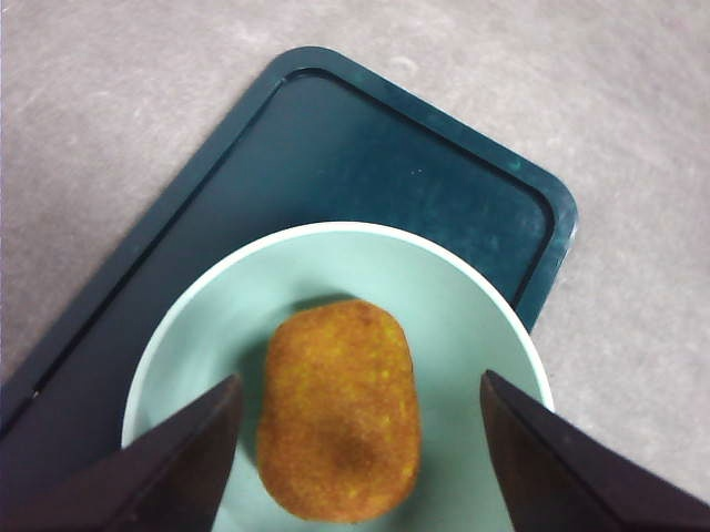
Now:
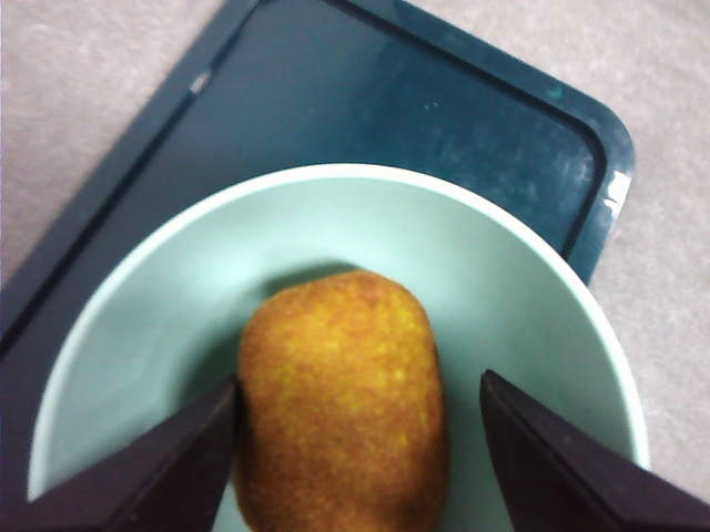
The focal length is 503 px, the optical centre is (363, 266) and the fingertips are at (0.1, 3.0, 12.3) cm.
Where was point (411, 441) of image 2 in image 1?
[392, 421]
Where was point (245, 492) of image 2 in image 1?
[268, 458]
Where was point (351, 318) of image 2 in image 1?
[351, 332]
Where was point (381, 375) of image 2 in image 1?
[372, 374]
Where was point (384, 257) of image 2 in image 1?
[375, 290]
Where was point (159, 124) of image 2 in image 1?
[199, 177]
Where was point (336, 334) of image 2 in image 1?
[341, 343]
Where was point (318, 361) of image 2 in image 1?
[328, 362]
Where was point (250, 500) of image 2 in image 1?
[272, 464]
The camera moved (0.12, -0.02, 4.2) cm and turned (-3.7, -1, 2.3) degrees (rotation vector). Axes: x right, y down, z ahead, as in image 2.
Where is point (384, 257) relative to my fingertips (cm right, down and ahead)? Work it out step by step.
Same point in image 1: (375, 290)
Lens distortion: small
Without the rotation = (375, 290) rotated by (3.7, 1, -2.3) degrees = (384, 257)
Disparity in x = 384 - 384 = 0 px, too small to triangulate
Estimated depth ~ 14.6 cm
Right of the camera = (x - centre x) * depth / focal length = (384 - 363) * 14.6 / 503 = 0.6 cm
Down from the camera = (y - centre y) * depth / focal length = (257 - 266) * 14.6 / 503 = -0.3 cm
Offset = (right, down, depth) - fingertips = (0.6, -0.3, 14.6) - (0.1, 3.0, 12.3) = (0.5, -3.3, 2.3) cm
Between the fingers? no
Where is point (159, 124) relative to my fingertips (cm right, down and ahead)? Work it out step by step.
Same point in image 1: (199, 177)
Lens distortion: small
Without the rotation = (199, 177) rotated by (3.7, 1, -2.3) degrees = (202, 150)
Disparity in x = 202 - 159 = 43 px
Pixels from centre = 202 - 363 = -161 px
Depth = (focal length * move right - pixels from centre * move ahead) / disparity = (503 * 0.12 - (-161) * 4.2) / 43 = (60.36 - (-676.2)) / 43 = 736.56 / 43 = 17.1 cm
Right of the camera = (x - centre x) * depth / focal length = (159 - 363) * 17.1 / 503 = -6.9 cm
Down from the camera = (y - centre y) * depth / focal length = (124 - 266) * 17.1 / 503 = -4.8 cm
Offset = (right, down, depth) - fingertips = (-6.9, -4.8, 17.1) - (0.1, 3.0, 12.3) = (-7.0, -7.8, 4.8) cm
Between the fingers? no
